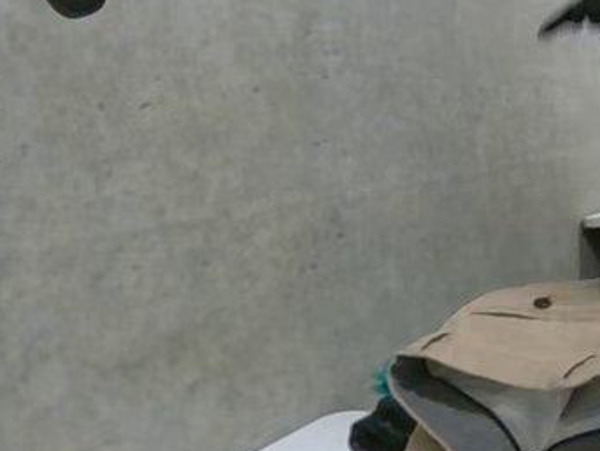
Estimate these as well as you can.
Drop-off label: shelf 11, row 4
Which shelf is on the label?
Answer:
Shelf 11.
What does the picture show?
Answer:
A beige fabric item with a grey inside lies at the lower right, near something white and something black, against a plain grey surface.
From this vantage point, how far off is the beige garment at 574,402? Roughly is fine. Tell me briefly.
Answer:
I'd say 51 cm.
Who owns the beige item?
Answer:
I can't tell from the photo who owns it.
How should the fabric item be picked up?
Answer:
Pinch a fold and lift gently.
